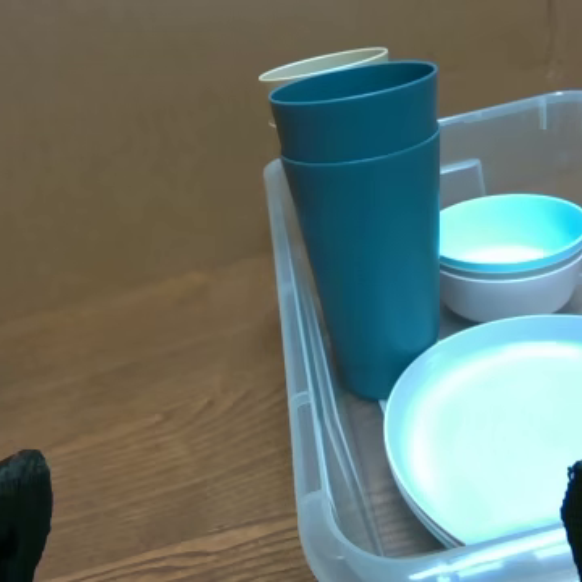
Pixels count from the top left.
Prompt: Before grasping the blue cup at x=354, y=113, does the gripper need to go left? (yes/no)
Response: No

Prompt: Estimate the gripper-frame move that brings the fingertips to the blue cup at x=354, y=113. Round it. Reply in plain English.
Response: The fingertips will meet the blue cup at x=354, y=113 after a gripper-frame move of 2 centimeters to the right, 4 centimeters up and 18 centimeters forward.

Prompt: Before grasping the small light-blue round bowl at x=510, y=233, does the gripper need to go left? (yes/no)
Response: No

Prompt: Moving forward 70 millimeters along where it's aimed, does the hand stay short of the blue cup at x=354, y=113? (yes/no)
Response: Yes

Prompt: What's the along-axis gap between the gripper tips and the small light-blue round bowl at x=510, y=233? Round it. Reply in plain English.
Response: The gripper's remaining advance to be level with the small light-blue round bowl at x=510, y=233 is 34 centimeters.

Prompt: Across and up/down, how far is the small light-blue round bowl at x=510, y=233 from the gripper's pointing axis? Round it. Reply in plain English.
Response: The sideways and vertical offset from the gripper's axis to the small light-blue round bowl at x=510, y=233 is 16 centimeters to the right and 8 centimeters down.

